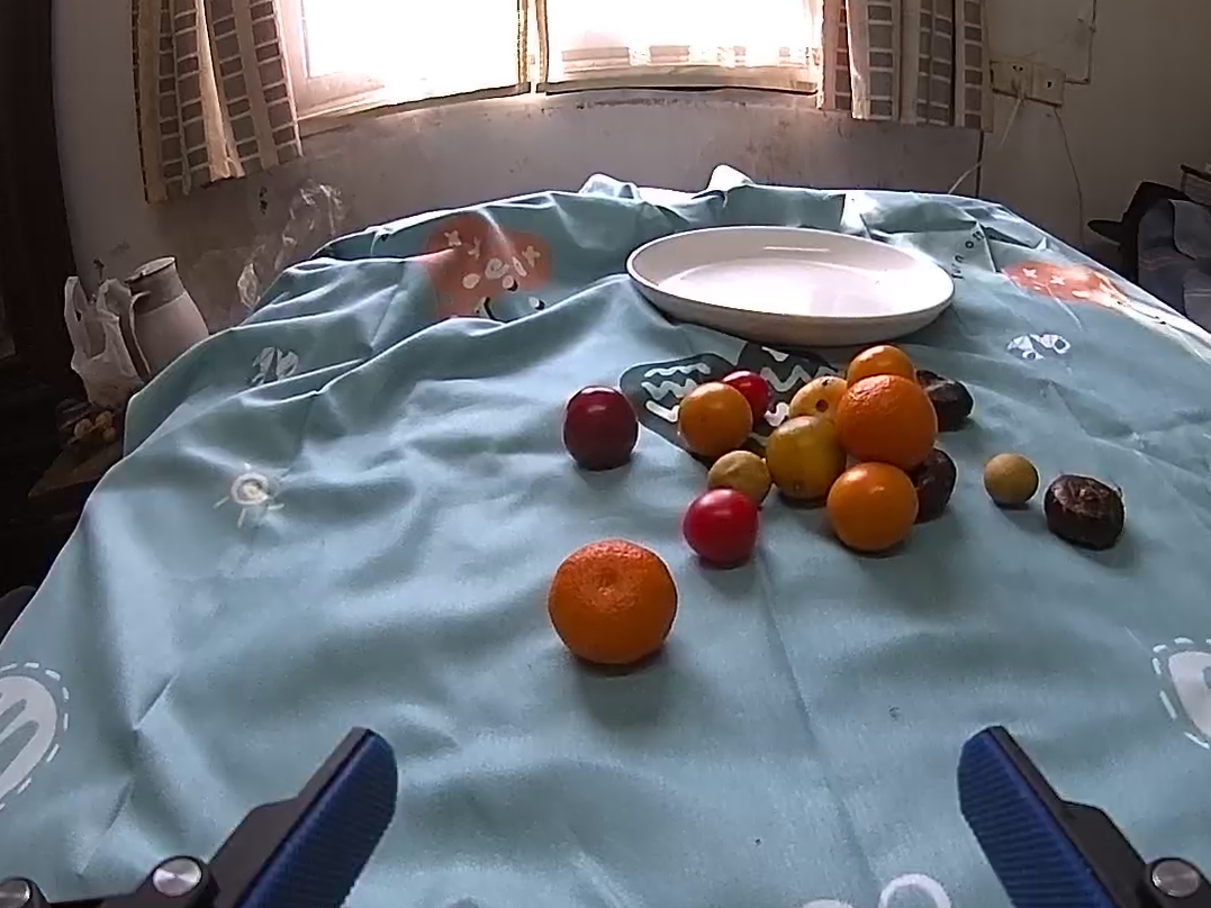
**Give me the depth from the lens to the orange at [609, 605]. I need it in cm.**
22.9 cm

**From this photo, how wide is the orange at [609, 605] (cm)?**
4.4 cm

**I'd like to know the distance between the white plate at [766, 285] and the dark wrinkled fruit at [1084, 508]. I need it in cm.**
34.2 cm

